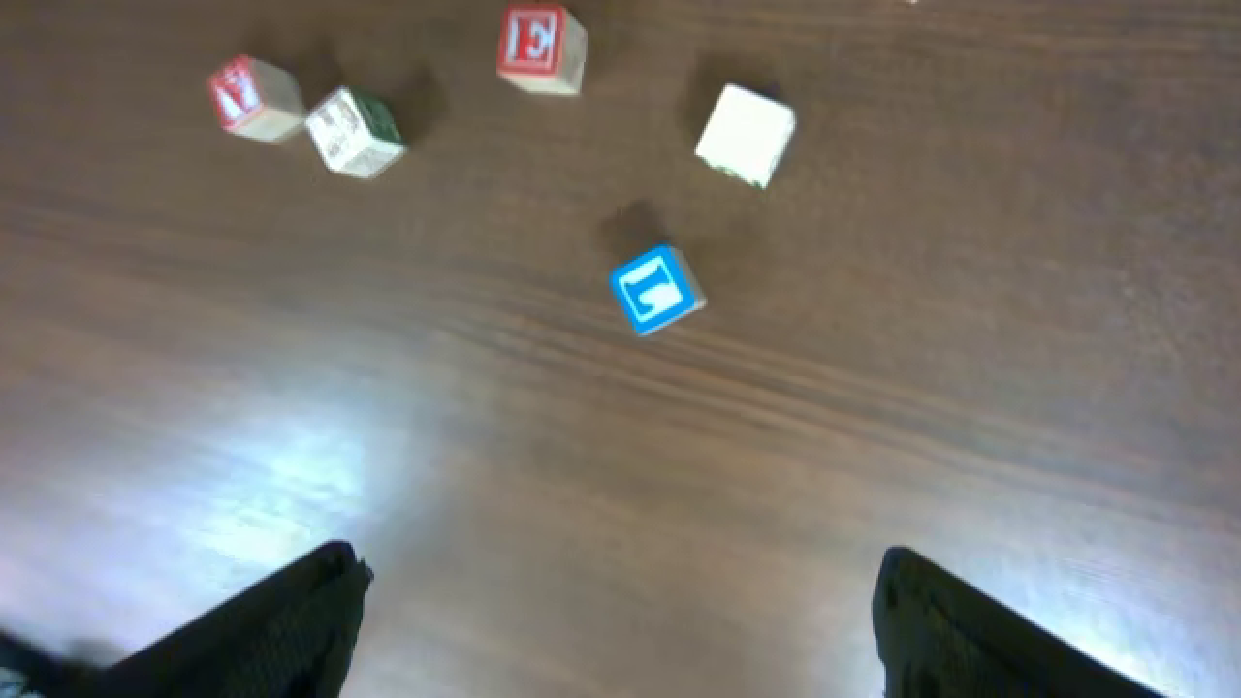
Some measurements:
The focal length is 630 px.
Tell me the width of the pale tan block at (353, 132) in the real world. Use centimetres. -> 4.4 cm
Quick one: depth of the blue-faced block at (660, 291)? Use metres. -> 0.274 m
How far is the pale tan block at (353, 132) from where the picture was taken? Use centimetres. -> 31.3 cm
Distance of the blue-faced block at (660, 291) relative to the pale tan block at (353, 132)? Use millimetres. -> 176 mm
